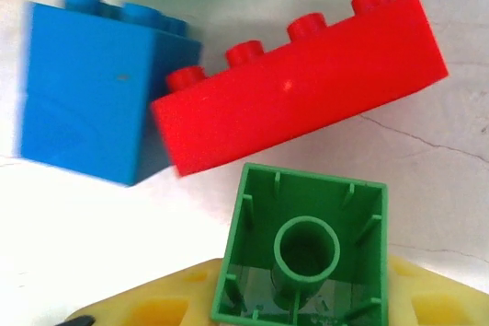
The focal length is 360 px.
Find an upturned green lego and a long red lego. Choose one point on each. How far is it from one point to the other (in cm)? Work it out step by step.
Upturned green lego: pixel (302, 253), depth ≈ 9.4 cm
Long red lego: pixel (293, 93), depth ≈ 7.8 cm
Gap in the image plane ≈ 4.0 cm
Depth gap = 9.4 - 7.8 = 1.6 cm
Distance = sqrt(gap in the image plane^2 + depth gap^2) = sqrt(4.0^2 + 1.6^2) = 4.3 cm
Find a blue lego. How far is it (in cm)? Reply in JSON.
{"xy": [86, 93], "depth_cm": 8.4}
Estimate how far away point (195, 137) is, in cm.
8.3
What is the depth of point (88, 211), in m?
0.125
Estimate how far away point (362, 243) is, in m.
0.088
